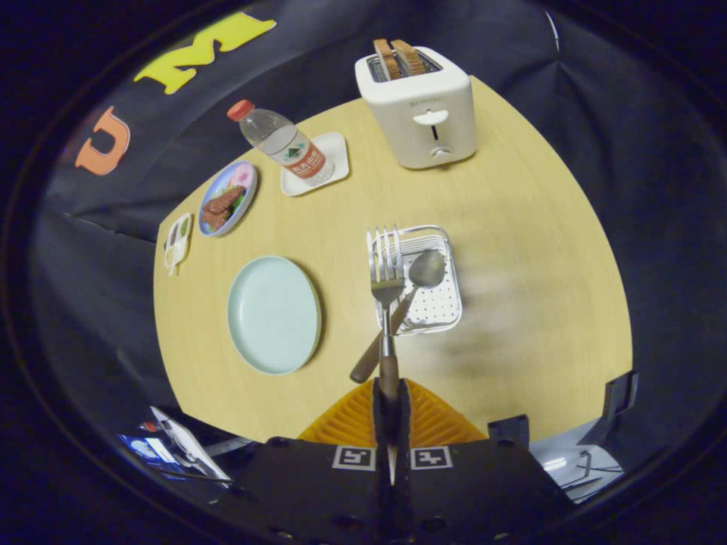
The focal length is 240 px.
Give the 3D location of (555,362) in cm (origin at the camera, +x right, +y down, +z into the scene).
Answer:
(23.3, 13.0, 21.1)

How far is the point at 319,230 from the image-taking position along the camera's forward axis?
15.16 inches

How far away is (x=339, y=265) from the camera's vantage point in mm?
357

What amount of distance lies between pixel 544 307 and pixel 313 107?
2.494ft

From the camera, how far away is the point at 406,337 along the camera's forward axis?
0.299 metres

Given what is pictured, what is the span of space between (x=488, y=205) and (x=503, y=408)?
12.27 inches

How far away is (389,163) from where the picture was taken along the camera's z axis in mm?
360

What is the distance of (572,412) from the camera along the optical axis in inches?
6.87

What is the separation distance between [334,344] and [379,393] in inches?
9.20

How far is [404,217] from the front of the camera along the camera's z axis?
0.332m

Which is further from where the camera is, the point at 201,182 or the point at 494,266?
the point at 201,182

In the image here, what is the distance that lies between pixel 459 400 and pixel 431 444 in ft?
0.768

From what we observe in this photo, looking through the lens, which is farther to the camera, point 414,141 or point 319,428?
point 414,141

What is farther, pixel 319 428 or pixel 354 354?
pixel 354 354

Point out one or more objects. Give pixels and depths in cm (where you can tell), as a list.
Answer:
- wire cutlery holder (445, 306)
- small dish (177, 241)
- wooden table (538, 288): 24.2 cm
- spoon (421, 274): 27.3 cm
- white toaster (419, 104): 19.1 cm
- water bottle (282, 146)

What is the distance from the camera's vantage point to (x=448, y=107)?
19.3 cm

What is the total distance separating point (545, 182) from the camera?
0.255 metres

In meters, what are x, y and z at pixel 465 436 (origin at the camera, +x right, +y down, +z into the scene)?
(0.038, 0.075, 0.069)
